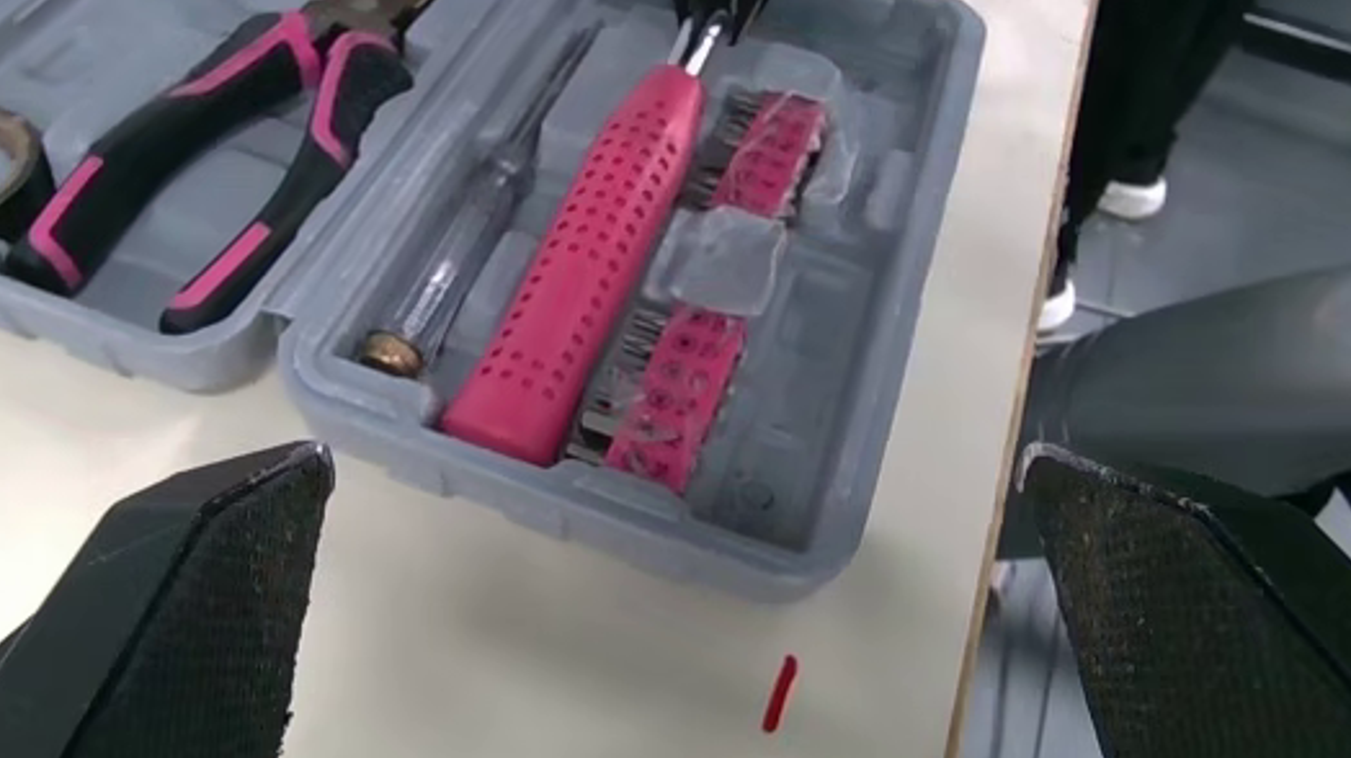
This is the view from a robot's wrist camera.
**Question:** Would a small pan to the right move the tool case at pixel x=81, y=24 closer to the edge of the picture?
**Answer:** yes

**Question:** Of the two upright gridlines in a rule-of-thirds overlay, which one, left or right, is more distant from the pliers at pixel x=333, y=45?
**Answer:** right

